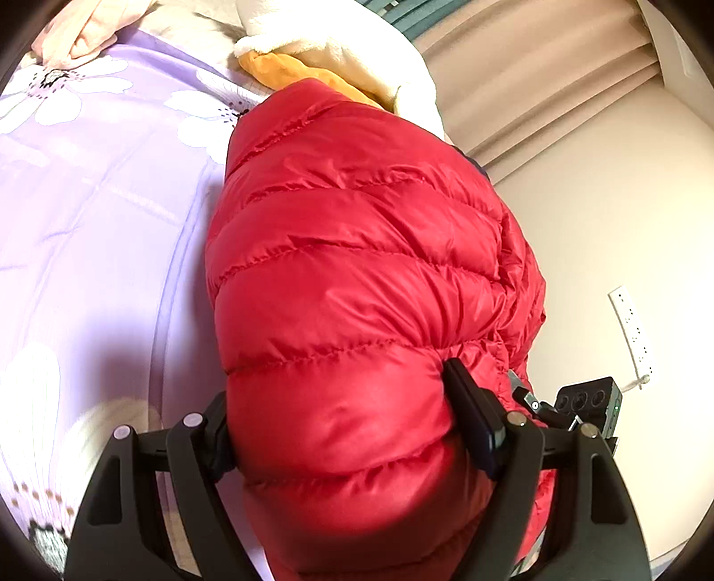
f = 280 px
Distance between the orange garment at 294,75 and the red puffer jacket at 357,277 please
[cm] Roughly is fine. 37 centimeters
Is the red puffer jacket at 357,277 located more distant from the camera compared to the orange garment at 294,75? Nope
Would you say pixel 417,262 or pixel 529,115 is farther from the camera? Pixel 529,115
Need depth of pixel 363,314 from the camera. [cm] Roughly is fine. 9 centimeters
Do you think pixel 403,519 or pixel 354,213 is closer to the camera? Pixel 403,519
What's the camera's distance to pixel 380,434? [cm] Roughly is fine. 8 centimeters
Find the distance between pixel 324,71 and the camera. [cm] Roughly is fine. 31 centimeters
